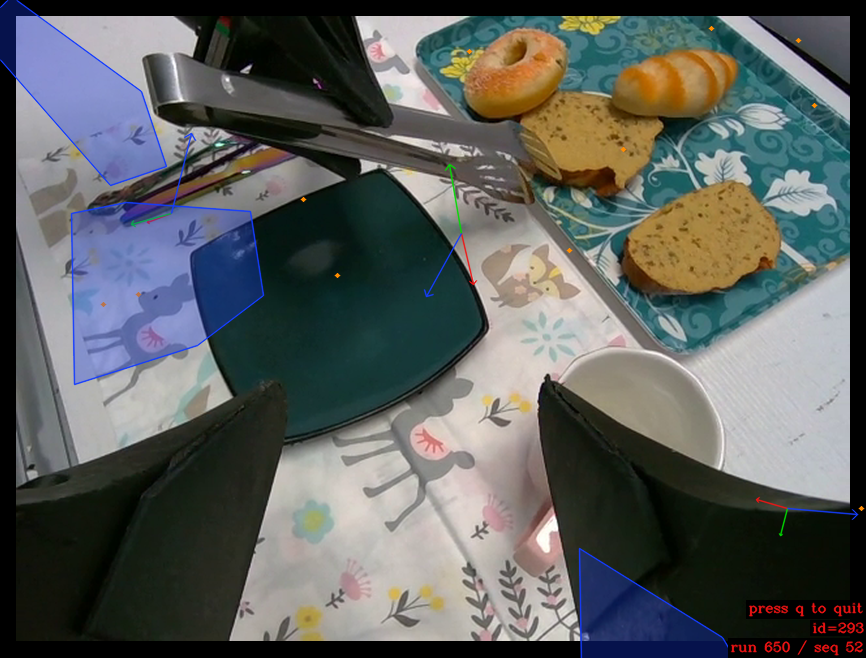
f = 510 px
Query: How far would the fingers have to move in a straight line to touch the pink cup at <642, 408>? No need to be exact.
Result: Something like 15 centimeters.
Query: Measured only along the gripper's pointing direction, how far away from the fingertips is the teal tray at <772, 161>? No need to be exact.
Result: I'd say 30 centimeters.
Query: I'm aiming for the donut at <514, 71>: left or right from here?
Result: Going by the photo, right.
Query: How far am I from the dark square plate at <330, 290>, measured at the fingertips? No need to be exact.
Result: Close to 24 centimeters.
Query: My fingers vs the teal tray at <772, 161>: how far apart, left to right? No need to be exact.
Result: It comes to 29 centimeters right.
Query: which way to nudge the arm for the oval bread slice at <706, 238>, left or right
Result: It's right for the oval bread slice at <706, 238>.
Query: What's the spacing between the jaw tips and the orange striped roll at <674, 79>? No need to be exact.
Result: It's 38 centimeters.
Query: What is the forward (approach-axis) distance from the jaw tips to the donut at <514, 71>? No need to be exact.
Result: 33 centimeters in the pointing direction.
